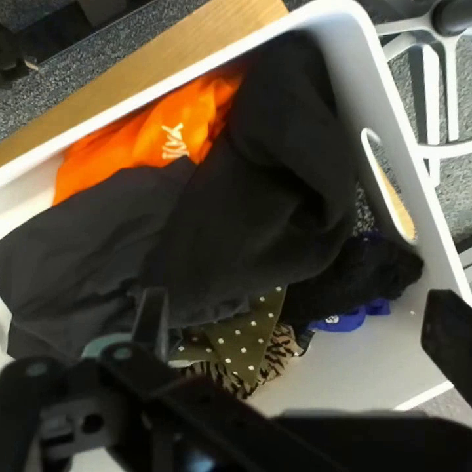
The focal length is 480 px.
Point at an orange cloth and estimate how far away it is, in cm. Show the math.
Location: (153, 137)
Opposite edges: (53, 196), (230, 103)
Apparent size = √((230 − 53)² + (196 − 103)²) = 200 px
True size ≈ 17.4 cm
Depth = focal length × true size / apparent size = 480 × 17.4 / 200 = 41.8 cm
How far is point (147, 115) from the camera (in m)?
0.39
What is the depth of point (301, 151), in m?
0.34
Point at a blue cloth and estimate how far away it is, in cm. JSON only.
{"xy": [350, 319], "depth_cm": 44.2}
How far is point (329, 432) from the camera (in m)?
0.09
